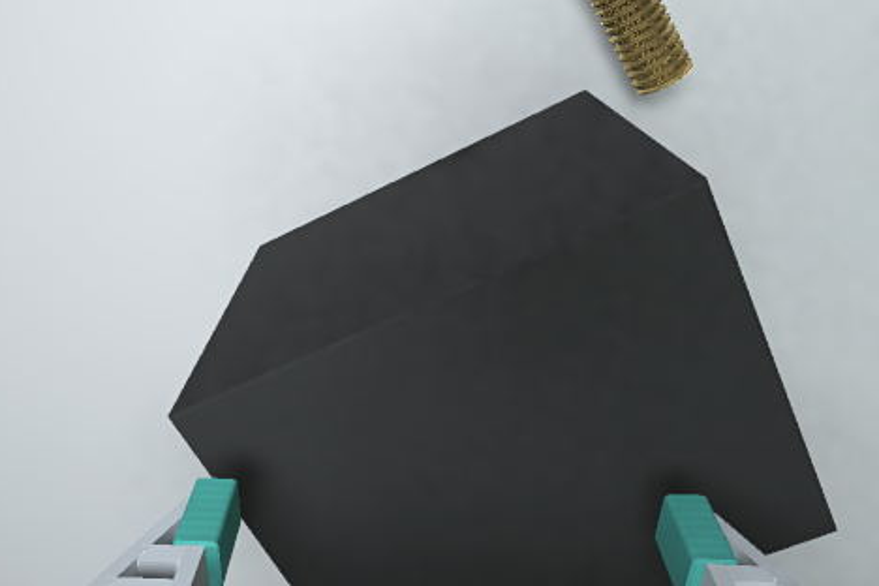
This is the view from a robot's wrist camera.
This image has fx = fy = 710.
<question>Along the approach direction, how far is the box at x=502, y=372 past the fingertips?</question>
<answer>1.3 centimeters</answer>
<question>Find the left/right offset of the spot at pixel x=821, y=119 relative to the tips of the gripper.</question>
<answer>right by 10.9 centimeters</answer>
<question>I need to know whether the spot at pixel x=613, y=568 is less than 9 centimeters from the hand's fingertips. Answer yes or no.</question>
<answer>yes</answer>
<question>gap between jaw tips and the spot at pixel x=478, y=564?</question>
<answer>2.8 centimeters</answer>
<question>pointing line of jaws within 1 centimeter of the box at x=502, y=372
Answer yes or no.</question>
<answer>no</answer>
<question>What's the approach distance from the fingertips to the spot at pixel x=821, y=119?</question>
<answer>10.4 centimeters</answer>
